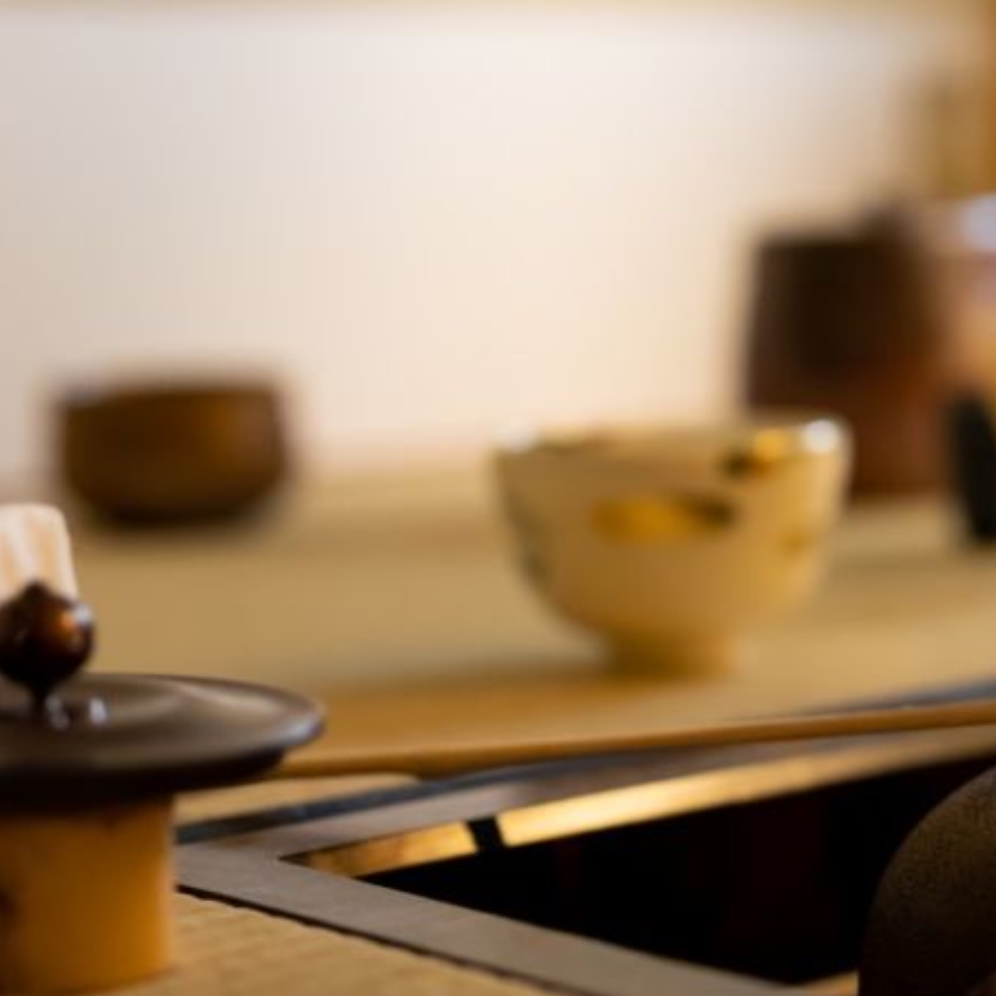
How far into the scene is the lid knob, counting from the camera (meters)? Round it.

1.0 m

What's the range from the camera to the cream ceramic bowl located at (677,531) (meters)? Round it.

1.6 m

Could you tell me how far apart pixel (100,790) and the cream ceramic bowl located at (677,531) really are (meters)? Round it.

0.6 m

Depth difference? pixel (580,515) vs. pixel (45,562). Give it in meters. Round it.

0.6 m

